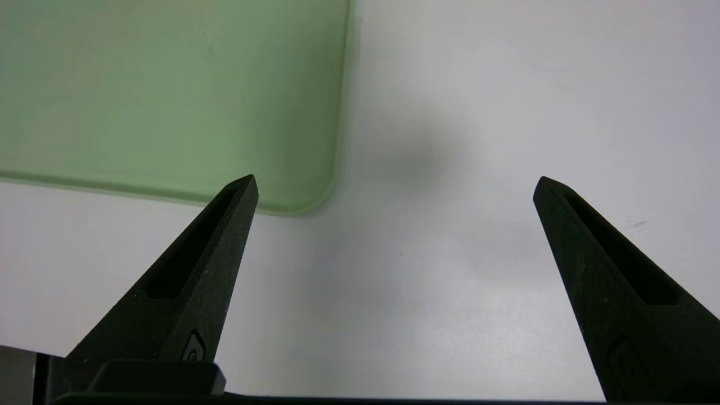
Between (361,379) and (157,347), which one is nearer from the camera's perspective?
(157,347)

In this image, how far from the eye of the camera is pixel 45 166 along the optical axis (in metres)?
0.30

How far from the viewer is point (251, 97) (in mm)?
268

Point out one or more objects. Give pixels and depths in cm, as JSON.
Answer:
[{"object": "green tray", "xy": [168, 95], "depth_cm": 27.8}]

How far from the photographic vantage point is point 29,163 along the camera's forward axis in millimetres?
299

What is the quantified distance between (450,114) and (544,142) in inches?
2.51

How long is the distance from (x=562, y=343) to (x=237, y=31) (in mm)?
317

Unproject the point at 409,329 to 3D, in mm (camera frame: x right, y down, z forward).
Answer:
(33, 88, 256)

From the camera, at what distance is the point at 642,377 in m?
0.07

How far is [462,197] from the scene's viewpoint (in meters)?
0.25

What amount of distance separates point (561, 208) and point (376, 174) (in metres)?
0.16

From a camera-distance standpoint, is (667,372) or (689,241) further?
(689,241)

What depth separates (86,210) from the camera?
0.29 meters

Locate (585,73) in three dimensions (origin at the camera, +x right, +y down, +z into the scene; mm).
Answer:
(144, -85, 234)

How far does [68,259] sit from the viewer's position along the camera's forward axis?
29.7 centimetres

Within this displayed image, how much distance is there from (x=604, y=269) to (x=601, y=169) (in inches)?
7.35

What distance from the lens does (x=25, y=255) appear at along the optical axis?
30.4cm

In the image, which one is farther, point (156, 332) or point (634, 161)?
point (634, 161)
